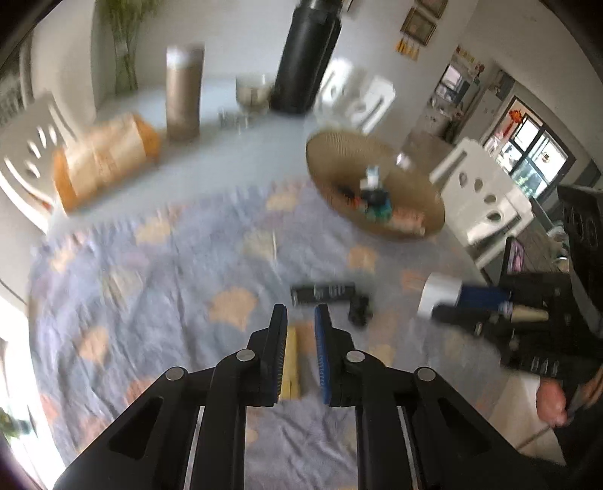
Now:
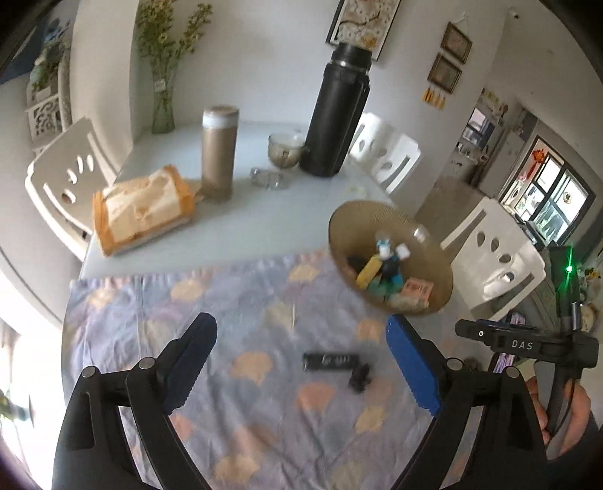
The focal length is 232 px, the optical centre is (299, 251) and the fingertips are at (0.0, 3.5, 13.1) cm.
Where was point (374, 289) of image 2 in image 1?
[362, 213]
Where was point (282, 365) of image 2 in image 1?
[267, 302]
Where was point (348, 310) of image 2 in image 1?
[335, 237]
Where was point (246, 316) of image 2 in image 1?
[221, 250]
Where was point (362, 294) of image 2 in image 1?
[350, 219]
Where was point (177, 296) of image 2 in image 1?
[143, 240]
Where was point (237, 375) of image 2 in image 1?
[215, 319]
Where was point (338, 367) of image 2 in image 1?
[333, 300]
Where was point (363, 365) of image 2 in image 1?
[361, 295]
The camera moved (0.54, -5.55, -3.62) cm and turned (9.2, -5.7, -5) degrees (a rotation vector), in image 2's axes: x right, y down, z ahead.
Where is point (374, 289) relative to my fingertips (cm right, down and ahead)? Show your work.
In image 1: (362, 213)
Lens distortion: too large to triangulate
Estimated depth ~ 36.6 cm
Right of the camera ~ 12.4 cm
Down from the camera ~ 6.2 cm
Offset = (right, down, depth) - fingertips = (12.4, 6.2, 36.6) - (0.0, 3.5, 13.1) = (12.4, 2.7, 23.5) cm
Between the fingers? no
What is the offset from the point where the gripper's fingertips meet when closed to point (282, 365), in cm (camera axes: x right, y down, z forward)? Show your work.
In image 1: (267, 302)
Lens distortion: too large to triangulate
Estimated depth ~ 28.1 cm
Right of the camera ~ -2.2 cm
Down from the camera ~ 15.0 cm
Offset = (right, down, depth) - fingertips = (-2.2, 15.0, 28.1) - (0.0, 3.5, 13.1) = (-2.2, 11.5, 15.0) cm
Between the fingers? no
